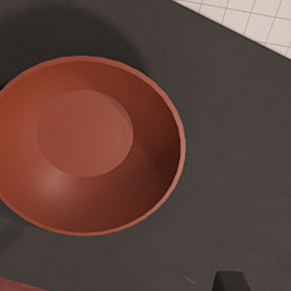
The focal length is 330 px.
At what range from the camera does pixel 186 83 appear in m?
0.243

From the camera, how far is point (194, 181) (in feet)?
0.935

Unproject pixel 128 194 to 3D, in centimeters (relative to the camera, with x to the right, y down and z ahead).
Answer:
(-1.4, 3.8, 25.8)

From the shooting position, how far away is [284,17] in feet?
0.767

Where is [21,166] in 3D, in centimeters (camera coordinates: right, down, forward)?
(-9.3, 1.6, 23.8)

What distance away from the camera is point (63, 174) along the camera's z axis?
0.258m

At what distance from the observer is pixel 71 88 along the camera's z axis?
22.6 centimetres

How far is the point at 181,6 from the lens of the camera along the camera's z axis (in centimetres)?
21.8

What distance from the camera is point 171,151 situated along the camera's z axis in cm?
23.5

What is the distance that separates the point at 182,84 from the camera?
24.3 centimetres
